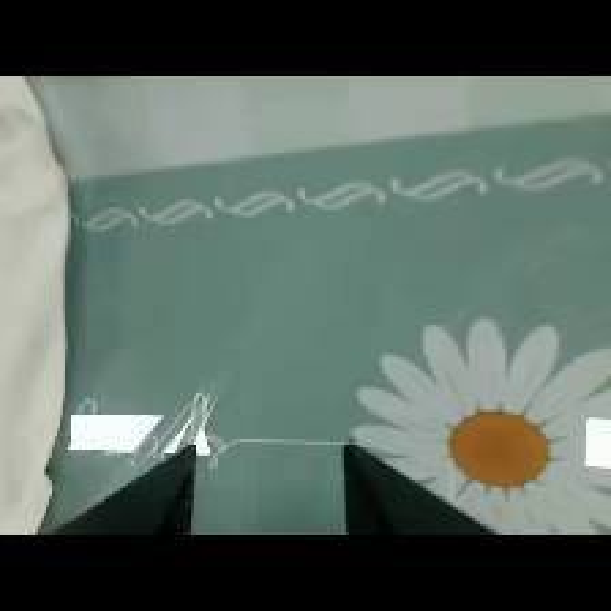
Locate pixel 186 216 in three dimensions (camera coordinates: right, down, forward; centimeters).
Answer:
(-3.4, -5.3, 27.0)

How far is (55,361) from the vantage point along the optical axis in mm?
322

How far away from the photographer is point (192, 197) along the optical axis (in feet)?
0.87

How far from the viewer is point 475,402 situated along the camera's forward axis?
0.26 metres

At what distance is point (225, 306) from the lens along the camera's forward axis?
282 millimetres

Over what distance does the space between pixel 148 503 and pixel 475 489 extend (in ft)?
0.59

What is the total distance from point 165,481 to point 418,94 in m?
0.16

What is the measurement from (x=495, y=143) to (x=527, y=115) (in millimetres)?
13

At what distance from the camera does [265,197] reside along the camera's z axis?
25.5 cm

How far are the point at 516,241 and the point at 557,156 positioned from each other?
0.03 meters

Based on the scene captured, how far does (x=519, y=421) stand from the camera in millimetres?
256

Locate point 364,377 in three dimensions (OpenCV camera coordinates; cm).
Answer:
(4.3, 1.6, 27.2)

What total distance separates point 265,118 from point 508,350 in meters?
0.13

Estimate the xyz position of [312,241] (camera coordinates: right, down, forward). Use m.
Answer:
(0.019, -0.040, 0.256)

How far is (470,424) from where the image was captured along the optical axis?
0.26 metres

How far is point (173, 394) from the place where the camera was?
1.021ft

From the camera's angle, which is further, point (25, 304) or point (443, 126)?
point (25, 304)

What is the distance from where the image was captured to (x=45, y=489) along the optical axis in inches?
14.27

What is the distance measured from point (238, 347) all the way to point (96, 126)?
11.4 centimetres
